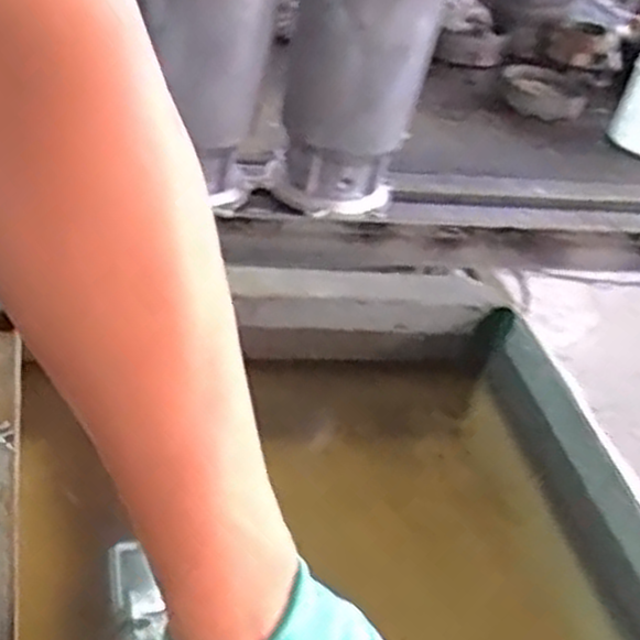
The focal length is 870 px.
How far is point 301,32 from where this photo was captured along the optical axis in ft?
2.568

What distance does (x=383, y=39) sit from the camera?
2.485 feet

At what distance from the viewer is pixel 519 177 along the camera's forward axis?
1.037 m

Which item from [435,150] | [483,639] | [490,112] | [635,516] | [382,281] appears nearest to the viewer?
[635,516]

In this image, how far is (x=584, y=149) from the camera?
1.139 meters

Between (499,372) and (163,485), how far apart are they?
1.660 ft

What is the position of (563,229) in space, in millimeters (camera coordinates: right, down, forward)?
(254, -94, 965)

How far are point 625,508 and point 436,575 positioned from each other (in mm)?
171

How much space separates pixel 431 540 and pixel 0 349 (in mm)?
393

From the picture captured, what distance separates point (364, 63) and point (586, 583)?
18.18 inches

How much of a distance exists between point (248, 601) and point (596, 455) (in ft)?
1.381

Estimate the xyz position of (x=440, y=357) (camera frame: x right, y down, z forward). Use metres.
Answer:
(0.106, 0.035, 0.801)

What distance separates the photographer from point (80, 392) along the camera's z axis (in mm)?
324

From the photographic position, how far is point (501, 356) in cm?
78.2

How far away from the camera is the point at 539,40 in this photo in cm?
136.3

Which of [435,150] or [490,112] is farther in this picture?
[490,112]

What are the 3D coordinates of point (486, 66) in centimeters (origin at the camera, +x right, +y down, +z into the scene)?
(23.5, -36.2, 131.2)

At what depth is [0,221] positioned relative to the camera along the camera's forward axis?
11.93 inches

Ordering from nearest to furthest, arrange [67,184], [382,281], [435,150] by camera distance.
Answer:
[67,184] < [382,281] < [435,150]

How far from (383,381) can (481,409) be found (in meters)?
0.089

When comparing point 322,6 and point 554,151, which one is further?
point 554,151

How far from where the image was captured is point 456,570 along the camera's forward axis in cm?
73.7

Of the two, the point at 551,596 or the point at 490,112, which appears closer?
the point at 551,596
